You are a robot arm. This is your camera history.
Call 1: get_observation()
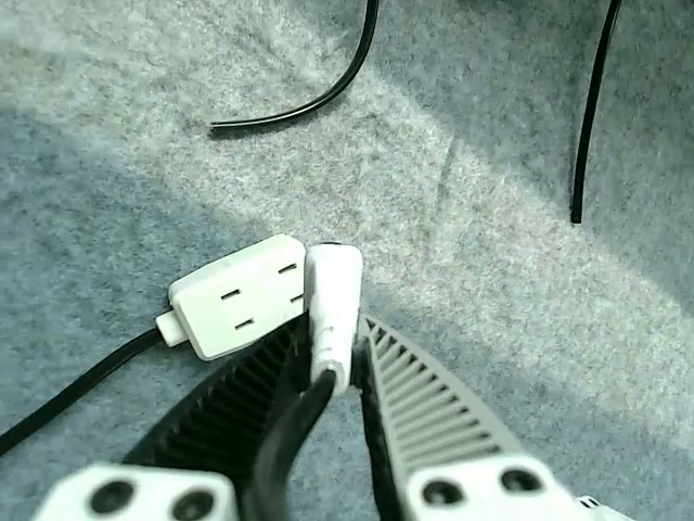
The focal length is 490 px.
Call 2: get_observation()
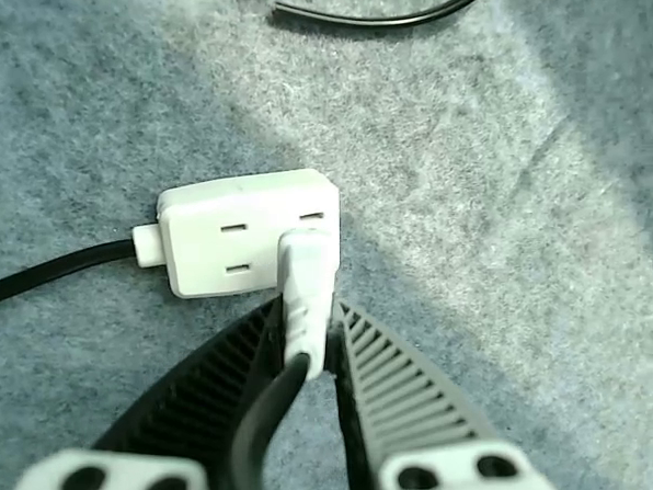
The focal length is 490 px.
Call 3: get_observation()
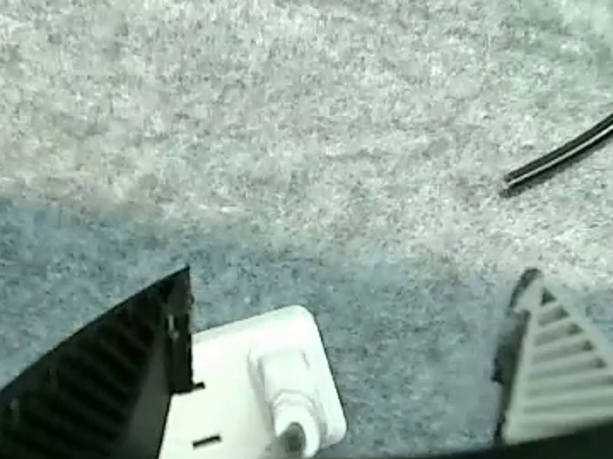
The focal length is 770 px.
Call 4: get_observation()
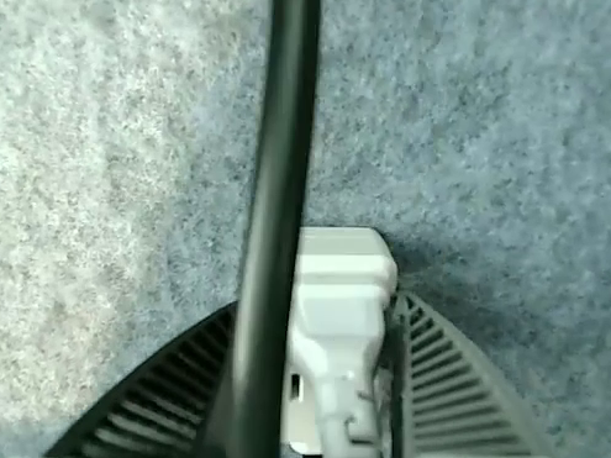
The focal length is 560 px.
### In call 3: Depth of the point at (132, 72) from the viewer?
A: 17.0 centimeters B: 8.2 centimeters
A

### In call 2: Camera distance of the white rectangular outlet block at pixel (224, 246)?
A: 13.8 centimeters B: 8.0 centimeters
A

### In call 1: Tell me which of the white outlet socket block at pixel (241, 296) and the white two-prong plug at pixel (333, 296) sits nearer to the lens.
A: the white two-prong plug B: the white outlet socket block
A

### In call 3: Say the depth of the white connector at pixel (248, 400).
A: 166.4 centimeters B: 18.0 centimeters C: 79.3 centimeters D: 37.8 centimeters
B

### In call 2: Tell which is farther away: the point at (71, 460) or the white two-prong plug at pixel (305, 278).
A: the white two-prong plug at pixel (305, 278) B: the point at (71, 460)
A

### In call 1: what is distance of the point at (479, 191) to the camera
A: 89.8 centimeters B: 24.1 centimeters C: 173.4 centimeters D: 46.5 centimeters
B

